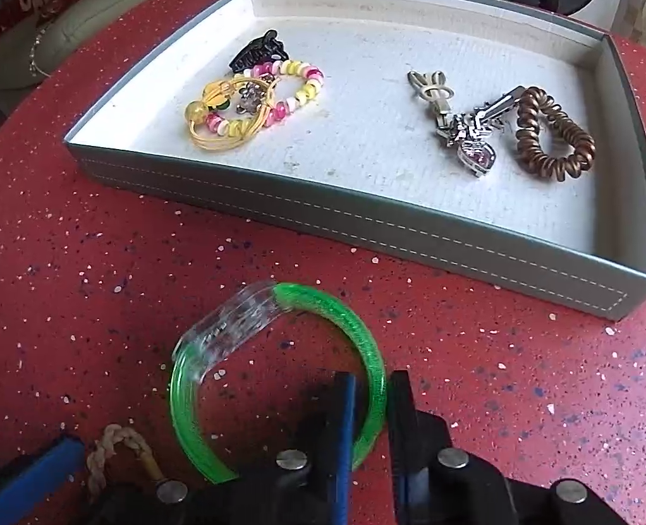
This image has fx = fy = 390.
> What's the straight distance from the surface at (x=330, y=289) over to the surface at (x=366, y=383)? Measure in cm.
3.9
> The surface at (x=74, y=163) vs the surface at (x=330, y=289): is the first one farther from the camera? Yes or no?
Yes
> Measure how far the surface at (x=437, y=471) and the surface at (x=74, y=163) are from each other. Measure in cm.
27.7
